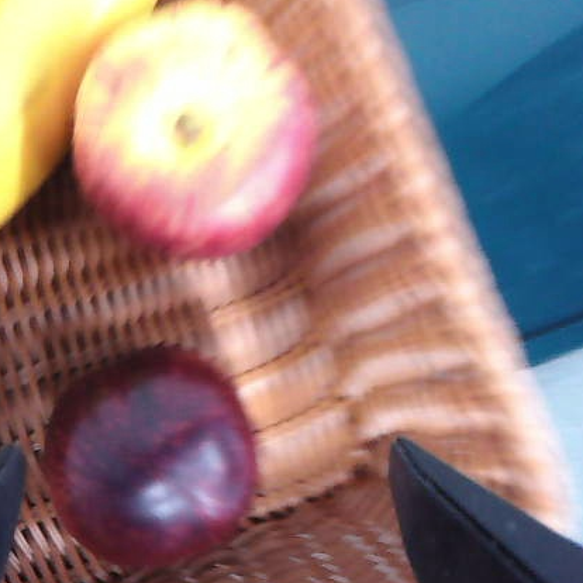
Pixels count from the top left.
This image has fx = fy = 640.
Q: depth of the red apple
(Unit: inches)
A: 6.4 in.
Q: depth of the plum
(Unit: inches)
A: 6.1 in.
Q: Grasp planning: width of the plum? (Unit: inches)
A: That'd be about 2.2 in.
